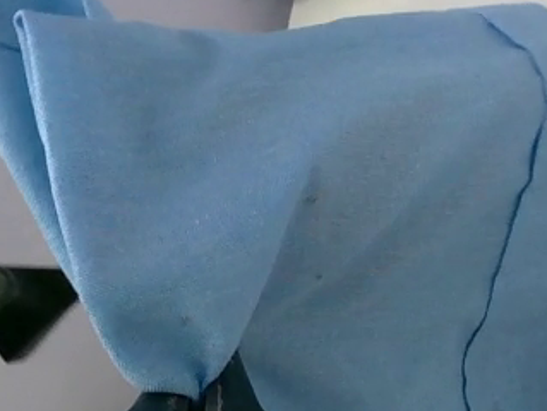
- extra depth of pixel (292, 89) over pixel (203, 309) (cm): 3
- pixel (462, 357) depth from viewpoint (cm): 17
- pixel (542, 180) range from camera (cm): 17
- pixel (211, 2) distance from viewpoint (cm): 66
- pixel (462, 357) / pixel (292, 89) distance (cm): 8
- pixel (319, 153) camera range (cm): 14
